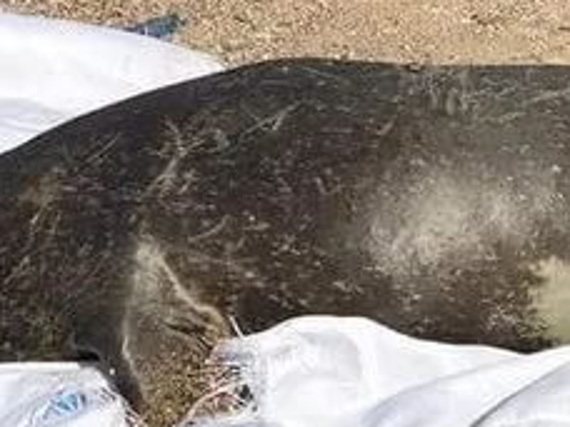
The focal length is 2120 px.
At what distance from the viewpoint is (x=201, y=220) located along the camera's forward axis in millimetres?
4501

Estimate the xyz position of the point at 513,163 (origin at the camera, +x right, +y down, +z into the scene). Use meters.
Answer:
(0.50, -0.11, 4.61)

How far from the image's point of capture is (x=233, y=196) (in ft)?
14.8

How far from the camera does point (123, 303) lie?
4.42 m

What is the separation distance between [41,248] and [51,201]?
0.39ft

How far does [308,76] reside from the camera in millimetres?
4780

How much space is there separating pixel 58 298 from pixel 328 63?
866 mm

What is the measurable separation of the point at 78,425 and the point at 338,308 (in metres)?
0.66

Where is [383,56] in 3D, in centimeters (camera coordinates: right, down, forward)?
(30, -48, 646)

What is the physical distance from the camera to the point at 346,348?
4469mm

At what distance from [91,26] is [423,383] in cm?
210

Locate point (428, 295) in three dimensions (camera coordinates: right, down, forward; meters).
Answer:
(0.31, 0.18, 4.55)

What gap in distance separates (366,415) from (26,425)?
2.29 feet

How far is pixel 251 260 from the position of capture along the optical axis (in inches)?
177

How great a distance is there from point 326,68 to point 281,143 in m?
0.29

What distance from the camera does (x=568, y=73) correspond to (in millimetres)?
4882

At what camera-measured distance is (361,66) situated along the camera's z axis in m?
4.85

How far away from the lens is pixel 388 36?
662 cm
